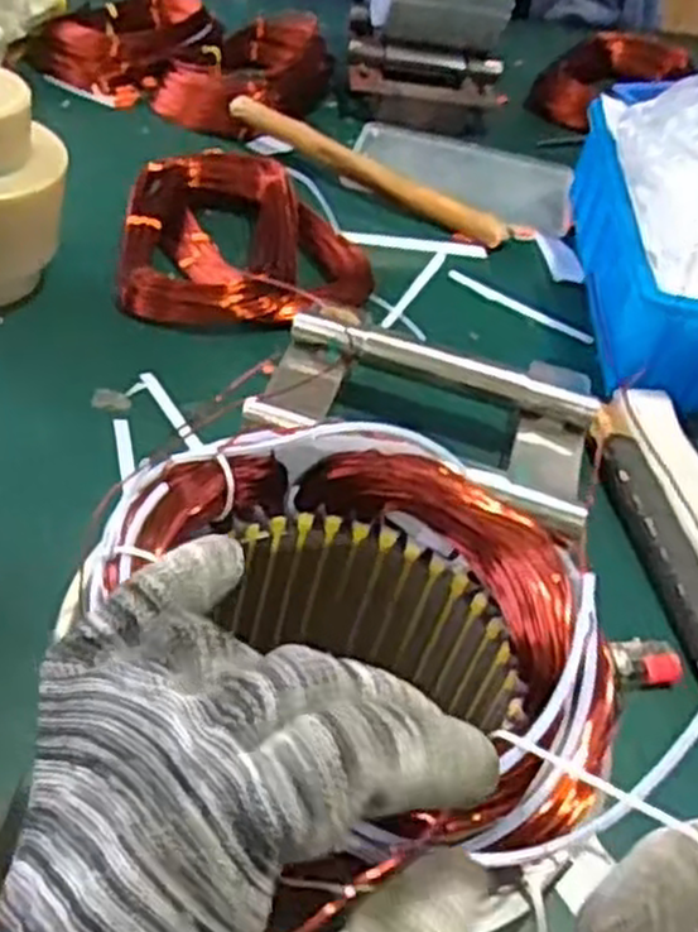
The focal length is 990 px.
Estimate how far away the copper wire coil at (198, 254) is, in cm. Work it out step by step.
Endpoints: (118, 267), (372, 269)
Actual size ≈ 17.7 cm
Size in pixels = √((372 − 118)² + (269 − 267)²) = 254 px
Depth = focal length × actual size / size in pixels = 990 × 17.7 / 254 = 69.0 cm
